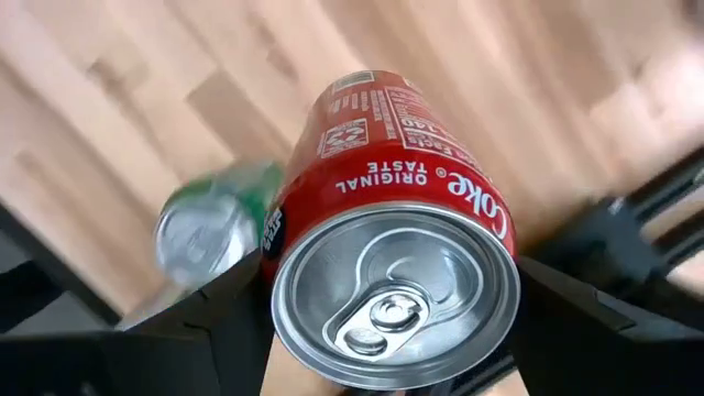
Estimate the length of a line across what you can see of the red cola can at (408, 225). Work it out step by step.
Physical size ~ 5.5 cm
Endpoints: (265, 254), (506, 206)
Size in pixels = sqrt((506 - 265)**2 + (254 - 206)**2) = 246 px
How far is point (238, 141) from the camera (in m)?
0.304
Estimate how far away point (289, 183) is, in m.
0.086
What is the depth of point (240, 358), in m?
0.070
